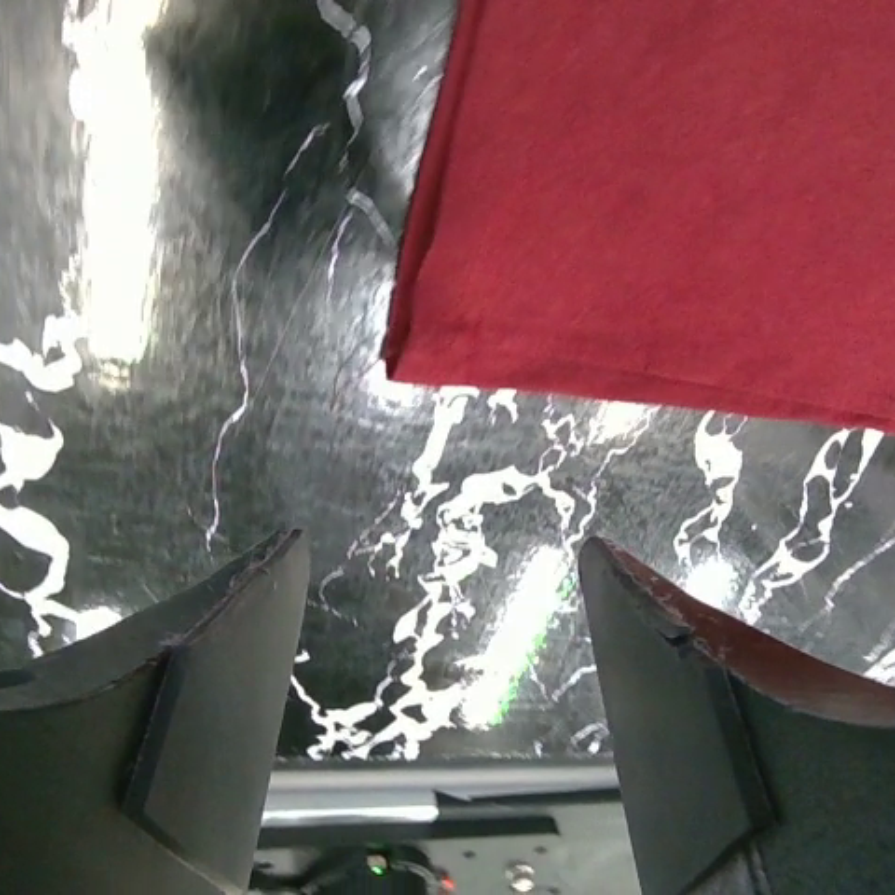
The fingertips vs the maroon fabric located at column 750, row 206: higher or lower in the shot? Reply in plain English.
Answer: The fingertips are lower in the shot.
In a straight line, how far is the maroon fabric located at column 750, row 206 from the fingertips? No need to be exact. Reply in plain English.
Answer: Close to 13 centimetres.
